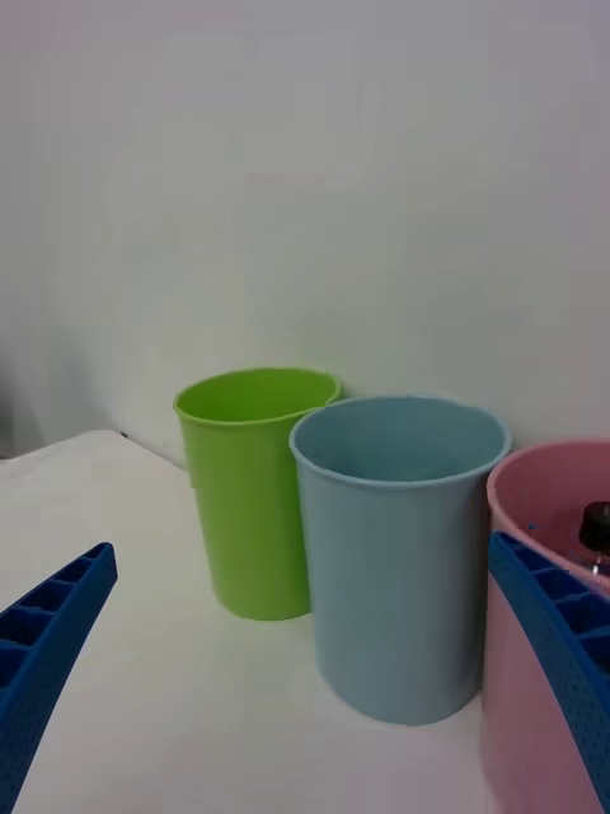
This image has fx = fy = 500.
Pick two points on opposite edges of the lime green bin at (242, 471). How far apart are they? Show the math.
True size ≈ 25.6 cm
Edges: (227, 608), (261, 369)
Size in pixels = sqrt((261 - 227)^2 + (608 - 369)^2) = 241 px
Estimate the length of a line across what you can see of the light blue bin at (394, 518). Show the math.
True size ≈ 26.0 cm
Edges: (363, 712), (406, 397)
Size in pixels = sqrt((406 - 363)^2 + (712 - 397)^2) = 318 px
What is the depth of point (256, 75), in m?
0.484
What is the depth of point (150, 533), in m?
0.655
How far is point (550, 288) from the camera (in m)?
0.357
